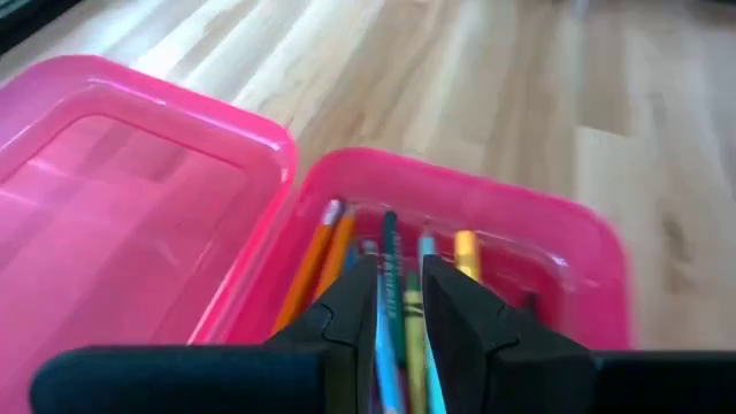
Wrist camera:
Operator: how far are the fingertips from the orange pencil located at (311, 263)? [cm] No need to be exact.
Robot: Around 7 cm.
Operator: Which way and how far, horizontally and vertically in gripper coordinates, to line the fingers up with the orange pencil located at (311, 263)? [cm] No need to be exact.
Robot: 4 cm to the left, 3 cm down.
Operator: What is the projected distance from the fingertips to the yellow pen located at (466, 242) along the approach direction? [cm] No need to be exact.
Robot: Around 7 cm.
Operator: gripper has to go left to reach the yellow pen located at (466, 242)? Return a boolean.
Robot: False
